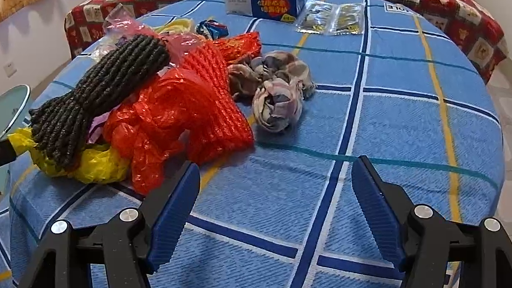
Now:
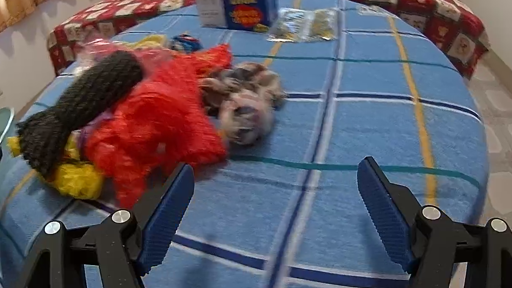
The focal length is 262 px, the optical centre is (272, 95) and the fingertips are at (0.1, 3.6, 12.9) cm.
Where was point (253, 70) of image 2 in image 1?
[284, 59]
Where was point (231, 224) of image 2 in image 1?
[260, 211]
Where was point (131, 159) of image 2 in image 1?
[152, 143]
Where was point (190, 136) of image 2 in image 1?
[217, 122]
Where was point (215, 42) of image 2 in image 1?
[243, 30]
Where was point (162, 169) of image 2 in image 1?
[183, 157]
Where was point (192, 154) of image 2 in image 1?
[219, 139]
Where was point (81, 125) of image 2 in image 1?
[104, 111]
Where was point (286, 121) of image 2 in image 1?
[314, 112]
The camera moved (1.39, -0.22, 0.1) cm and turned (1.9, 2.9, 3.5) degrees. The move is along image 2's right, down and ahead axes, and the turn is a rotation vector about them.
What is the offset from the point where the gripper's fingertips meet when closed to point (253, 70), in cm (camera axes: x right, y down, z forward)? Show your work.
In image 1: (284, 59)
Lens distortion: small
Without the rotation = (284, 59) rotated by (-1.9, -2.9, -3.5) degrees = (269, 68)
Shift in x = 269 - 253 = 16 px
Pixels from centre = 269 - 272 = -3 px
Depth = (focal length × move right - pixels from centre × move ahead) / shift = (262 × 1.39 - (-3) × 0.1) / 16 = (364.18 - (-0.3)) / 16 = 364.48 / 16 = 22.8 cm
Right of the camera = (x - centre x) × depth / focal length = (253 - 272) × 22.8 / 262 = -1.7 cm
Down from the camera = (y - centre y) × depth / focal length = (70 - 95) × 22.8 / 262 = -2.2 cm
Offset = (right, down, depth) - fingertips = (-1.7, -2.2, 22.8) - (0.1, 3.6, 12.9) = (-1.8, -5.8, 9.9) cm
Between the fingers? no
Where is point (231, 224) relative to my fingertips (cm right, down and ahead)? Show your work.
In image 1: (260, 211)
Lens distortion: too large to triangulate
Depth ≈ 13.5 cm
Right of the camera ≈ -2.4 cm
Down from the camera ≈ 7.4 cm
Offset = (right, down, depth) - fingertips = (-2.4, 7.4, 13.5) - (0.1, 3.6, 12.9) = (-2.5, 3.8, 0.6) cm
Between the fingers? no
